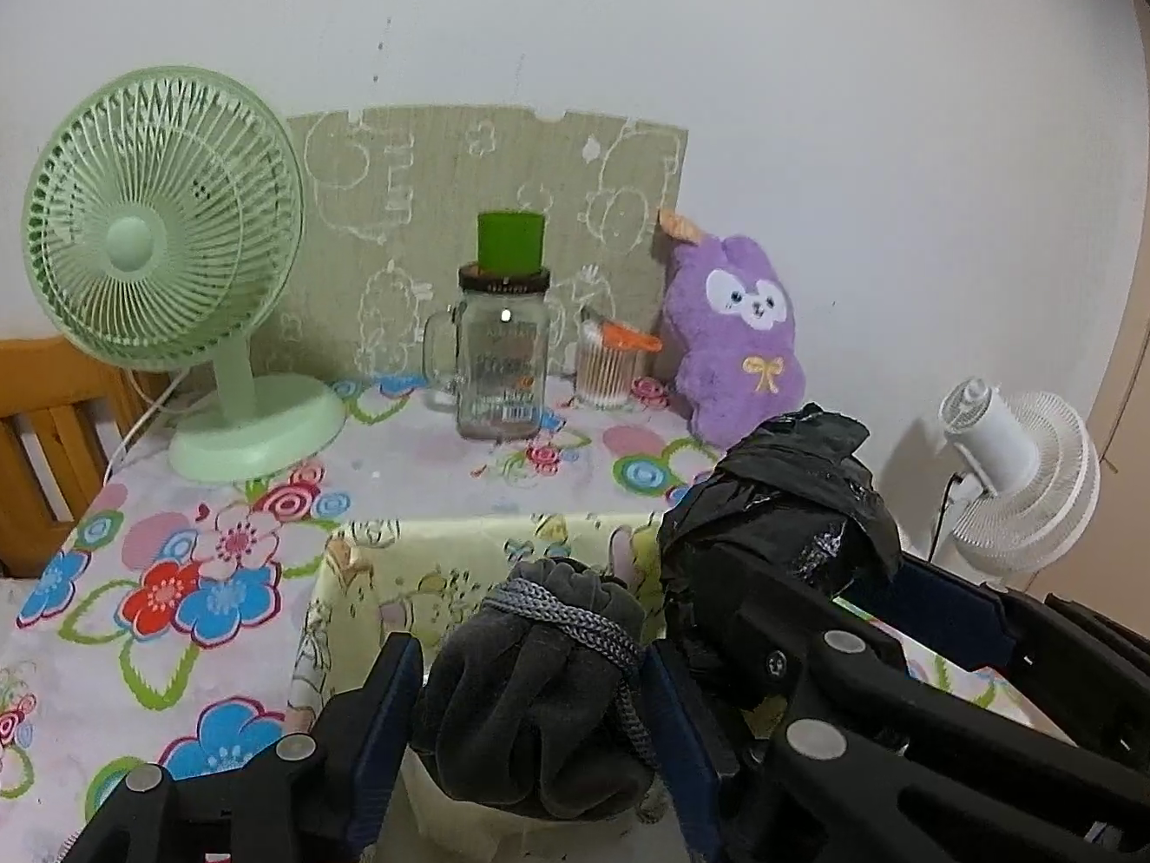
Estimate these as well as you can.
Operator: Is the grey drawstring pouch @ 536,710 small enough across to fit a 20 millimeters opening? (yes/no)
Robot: No
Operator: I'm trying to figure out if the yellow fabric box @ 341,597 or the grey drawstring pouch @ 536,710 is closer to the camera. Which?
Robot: grey drawstring pouch
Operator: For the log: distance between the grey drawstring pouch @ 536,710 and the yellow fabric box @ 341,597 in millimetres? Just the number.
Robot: 115
